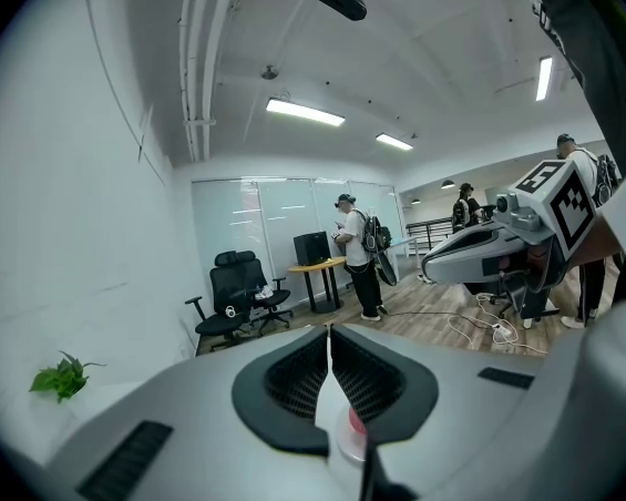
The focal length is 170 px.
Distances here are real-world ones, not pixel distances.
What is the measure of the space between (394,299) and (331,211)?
215.5 cm

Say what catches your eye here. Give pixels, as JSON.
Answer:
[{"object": "apple", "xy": [358, 425]}]

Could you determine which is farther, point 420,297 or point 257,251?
point 257,251

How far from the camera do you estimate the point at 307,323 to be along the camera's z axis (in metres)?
2.26

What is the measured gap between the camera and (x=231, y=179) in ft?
8.16

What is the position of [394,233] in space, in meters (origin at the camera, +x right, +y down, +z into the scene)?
(2.452, -0.511, 4.629)

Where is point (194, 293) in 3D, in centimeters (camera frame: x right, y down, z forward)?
(-171.5, 61.9, 212.6)

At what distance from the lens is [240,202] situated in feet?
8.53

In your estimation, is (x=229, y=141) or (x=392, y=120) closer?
(x=229, y=141)

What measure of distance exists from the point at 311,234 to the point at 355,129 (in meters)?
2.78

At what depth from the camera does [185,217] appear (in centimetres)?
209.0

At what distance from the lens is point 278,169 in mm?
2927

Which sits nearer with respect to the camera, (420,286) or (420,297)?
(420,297)

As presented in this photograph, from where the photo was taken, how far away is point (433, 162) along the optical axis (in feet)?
11.82

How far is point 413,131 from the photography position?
344.6 centimetres

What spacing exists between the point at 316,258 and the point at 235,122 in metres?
2.85

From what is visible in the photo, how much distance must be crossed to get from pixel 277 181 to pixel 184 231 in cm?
176.1

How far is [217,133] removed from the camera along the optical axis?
2.31 meters
